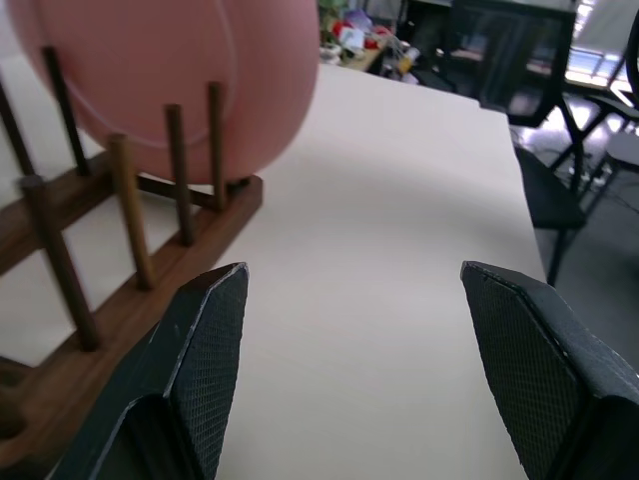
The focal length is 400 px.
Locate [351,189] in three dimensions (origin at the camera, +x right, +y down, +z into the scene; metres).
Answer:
(0.027, -0.044, 0.333)

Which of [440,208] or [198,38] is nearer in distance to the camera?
[198,38]

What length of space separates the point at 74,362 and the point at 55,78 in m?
0.17

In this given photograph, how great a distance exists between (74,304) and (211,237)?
0.09 m

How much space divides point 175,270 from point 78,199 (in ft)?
0.33

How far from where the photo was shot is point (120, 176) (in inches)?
6.07

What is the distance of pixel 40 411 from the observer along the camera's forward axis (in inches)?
5.55

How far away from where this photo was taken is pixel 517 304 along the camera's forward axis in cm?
7.5

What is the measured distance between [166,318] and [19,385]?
12.5 centimetres

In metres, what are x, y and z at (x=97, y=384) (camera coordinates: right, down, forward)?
(-0.089, 0.057, 0.155)

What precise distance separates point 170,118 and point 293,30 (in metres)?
0.07

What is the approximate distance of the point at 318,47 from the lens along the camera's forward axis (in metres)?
0.21

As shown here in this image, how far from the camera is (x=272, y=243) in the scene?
26.4 cm

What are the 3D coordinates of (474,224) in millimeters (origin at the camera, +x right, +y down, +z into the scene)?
(125, -14, 317)

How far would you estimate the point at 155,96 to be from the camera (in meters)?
0.22

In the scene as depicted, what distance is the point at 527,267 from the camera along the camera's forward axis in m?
0.28

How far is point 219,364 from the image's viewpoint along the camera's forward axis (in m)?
0.08

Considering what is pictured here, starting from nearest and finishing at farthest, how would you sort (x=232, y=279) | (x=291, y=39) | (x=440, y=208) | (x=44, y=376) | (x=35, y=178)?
(x=232, y=279)
(x=35, y=178)
(x=44, y=376)
(x=291, y=39)
(x=440, y=208)

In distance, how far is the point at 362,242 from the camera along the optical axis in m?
0.28

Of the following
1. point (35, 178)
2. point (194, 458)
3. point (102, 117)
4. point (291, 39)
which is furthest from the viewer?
point (102, 117)

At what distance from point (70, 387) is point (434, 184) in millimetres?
312

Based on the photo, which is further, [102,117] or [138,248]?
[102,117]

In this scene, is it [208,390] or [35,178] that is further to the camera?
[35,178]
